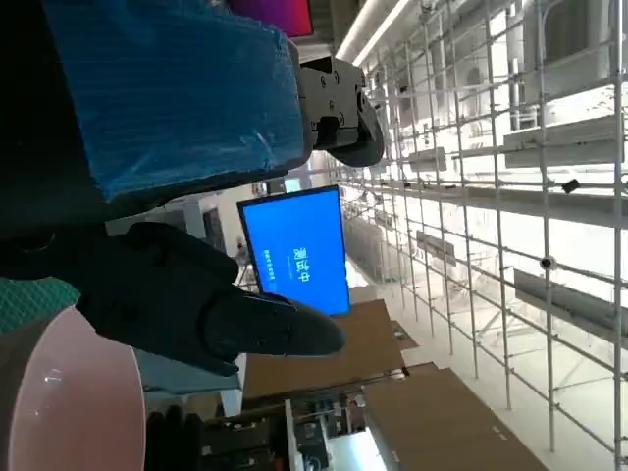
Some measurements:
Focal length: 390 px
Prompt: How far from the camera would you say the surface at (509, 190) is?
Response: The depth is 323.7cm.

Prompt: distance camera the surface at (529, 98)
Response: Estimated at 288.3cm.

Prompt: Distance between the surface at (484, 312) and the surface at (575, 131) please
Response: 203.9cm or so.

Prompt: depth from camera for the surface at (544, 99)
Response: The depth is 273.0cm.

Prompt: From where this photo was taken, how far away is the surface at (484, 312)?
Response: 393.1cm or so.

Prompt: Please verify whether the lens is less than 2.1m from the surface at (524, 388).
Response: no

